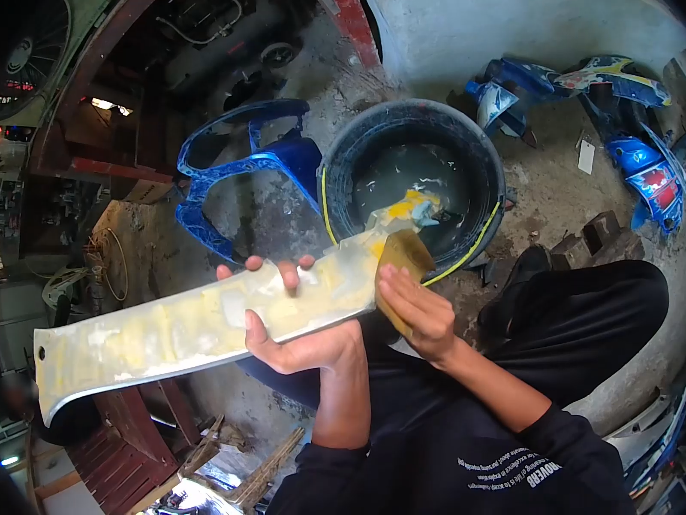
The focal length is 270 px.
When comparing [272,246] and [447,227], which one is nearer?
[447,227]

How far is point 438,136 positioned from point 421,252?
0.34 metres

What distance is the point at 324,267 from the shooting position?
0.28 m

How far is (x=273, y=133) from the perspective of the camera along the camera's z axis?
2.617ft

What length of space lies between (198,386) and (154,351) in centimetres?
100.9

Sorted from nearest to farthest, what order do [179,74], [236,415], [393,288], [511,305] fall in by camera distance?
[393,288] < [511,305] < [179,74] < [236,415]

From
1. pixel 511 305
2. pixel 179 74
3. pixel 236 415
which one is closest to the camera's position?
pixel 511 305

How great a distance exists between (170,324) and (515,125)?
82.7cm

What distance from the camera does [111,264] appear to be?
1.15 m

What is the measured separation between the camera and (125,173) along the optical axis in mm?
571

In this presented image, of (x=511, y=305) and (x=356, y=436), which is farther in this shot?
(x=511, y=305)

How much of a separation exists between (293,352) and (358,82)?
785mm

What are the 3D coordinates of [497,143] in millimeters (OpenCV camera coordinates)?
(409, -309, 571)

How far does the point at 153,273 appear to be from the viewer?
41.13 inches

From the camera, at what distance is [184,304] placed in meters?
0.22

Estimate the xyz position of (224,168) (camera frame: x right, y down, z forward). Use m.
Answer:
(-0.253, -0.190, 0.498)

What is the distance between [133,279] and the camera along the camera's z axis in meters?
1.11

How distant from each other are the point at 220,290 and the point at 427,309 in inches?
8.73

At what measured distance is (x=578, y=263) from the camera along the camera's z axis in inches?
17.35

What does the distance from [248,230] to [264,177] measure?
18.4 cm

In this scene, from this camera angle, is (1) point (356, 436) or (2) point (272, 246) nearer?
(1) point (356, 436)

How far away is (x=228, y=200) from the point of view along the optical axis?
87.3 cm

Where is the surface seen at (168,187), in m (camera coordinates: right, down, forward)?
(-0.688, -0.277, 0.848)
